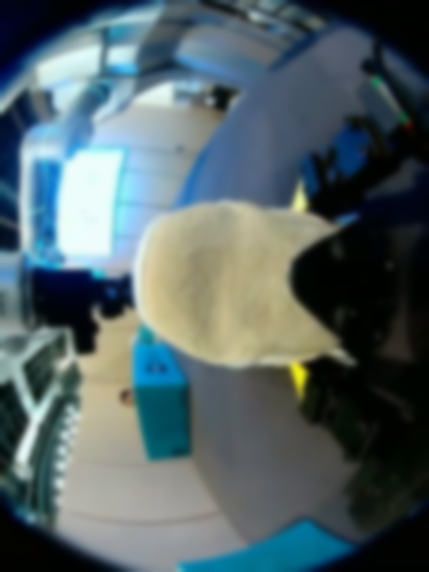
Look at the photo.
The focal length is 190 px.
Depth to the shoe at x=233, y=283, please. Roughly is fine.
8 centimetres
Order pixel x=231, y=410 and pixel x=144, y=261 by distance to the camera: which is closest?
pixel x=144, y=261
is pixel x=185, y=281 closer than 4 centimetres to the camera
no
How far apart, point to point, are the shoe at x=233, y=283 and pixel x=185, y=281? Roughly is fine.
2 centimetres
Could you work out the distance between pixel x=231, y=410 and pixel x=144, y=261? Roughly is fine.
25 centimetres
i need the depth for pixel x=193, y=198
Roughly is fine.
48 centimetres
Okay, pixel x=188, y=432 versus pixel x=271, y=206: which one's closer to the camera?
pixel x=271, y=206
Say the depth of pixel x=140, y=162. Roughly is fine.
184 centimetres
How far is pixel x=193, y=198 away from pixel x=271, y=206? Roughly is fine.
36 centimetres
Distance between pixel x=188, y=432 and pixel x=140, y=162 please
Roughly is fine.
260 centimetres
